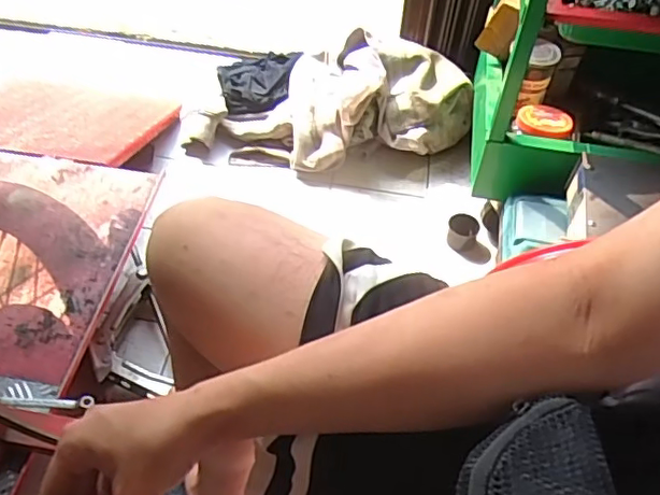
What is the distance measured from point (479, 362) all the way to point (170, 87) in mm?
1371

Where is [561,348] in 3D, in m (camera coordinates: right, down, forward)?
(0.126, 0.055, 0.336)

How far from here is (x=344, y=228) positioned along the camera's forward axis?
1252 millimetres

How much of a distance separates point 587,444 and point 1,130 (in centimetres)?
105.0

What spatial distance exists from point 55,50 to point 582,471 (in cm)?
152.6

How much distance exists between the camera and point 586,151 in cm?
96.4

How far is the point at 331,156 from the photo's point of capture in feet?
3.960

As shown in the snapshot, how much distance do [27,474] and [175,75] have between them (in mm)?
1083

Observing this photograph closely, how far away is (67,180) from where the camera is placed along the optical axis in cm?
94.8

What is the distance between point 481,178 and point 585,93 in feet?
1.036

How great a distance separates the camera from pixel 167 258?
1.535 ft

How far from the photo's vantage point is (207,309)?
44.7 cm

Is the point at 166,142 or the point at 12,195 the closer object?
the point at 12,195

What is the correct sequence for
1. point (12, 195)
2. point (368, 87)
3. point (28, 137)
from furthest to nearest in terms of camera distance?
1. point (368, 87)
2. point (28, 137)
3. point (12, 195)

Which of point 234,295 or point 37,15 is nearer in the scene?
point 234,295

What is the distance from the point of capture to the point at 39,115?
1.129 meters

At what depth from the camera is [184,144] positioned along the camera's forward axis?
123.1 cm

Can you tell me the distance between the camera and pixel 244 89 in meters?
1.313

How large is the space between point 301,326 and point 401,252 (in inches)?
33.02

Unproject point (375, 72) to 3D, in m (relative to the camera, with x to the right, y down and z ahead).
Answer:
(0.088, -0.336, 1.182)

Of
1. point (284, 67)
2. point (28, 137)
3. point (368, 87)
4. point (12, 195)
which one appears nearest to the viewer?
point (12, 195)

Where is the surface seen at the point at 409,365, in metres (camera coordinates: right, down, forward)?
(0.046, 0.068, 0.355)

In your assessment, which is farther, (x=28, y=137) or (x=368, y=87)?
(x=368, y=87)
